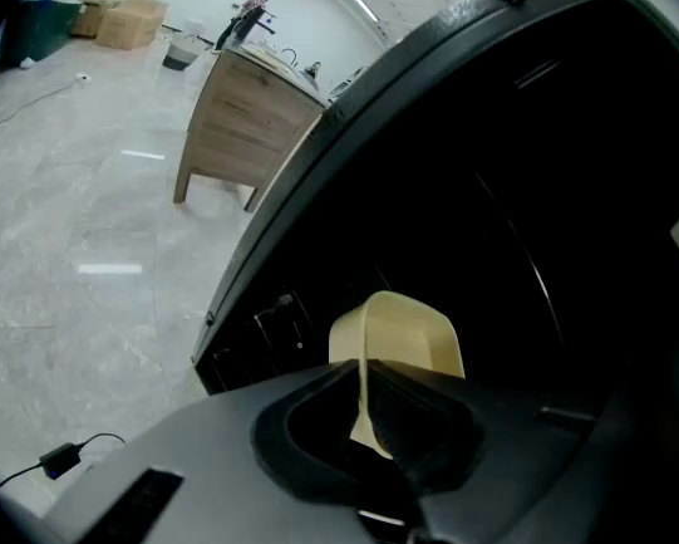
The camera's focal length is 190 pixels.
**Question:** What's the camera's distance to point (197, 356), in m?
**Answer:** 0.425

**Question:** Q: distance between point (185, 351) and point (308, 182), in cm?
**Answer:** 79.2

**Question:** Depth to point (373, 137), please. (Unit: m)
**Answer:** 0.072

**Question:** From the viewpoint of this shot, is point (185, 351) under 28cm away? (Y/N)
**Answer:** N.

